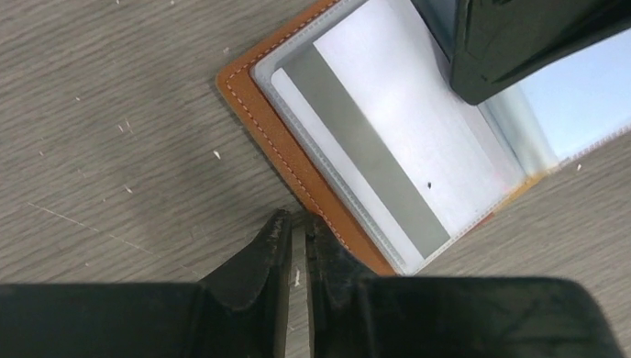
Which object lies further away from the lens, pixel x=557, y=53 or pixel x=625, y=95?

pixel x=625, y=95

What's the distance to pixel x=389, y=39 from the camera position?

roughly 132 millimetres

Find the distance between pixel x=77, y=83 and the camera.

roughly 132 millimetres

